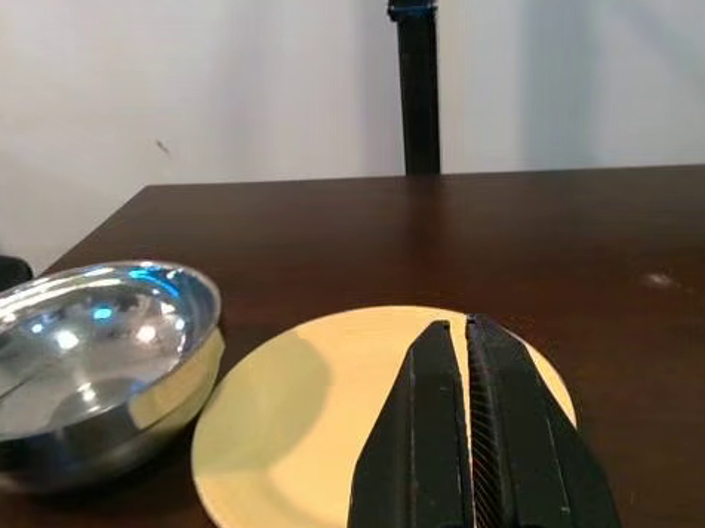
Please tell me the depth of the black pole seen at (416, 46) as seen from the camera. Answer: Approx. 75.0 centimeters.
distance from the black pole seen at (416, 46) to pixel (424, 107)? Answer: Approx. 7.7 centimeters.
whats closer to the camera pixel (544, 48) or pixel (125, 321) Answer: Pixel (125, 321).
which is deeper pixel (593, 522) or pixel (612, 416) Answer: Pixel (612, 416).
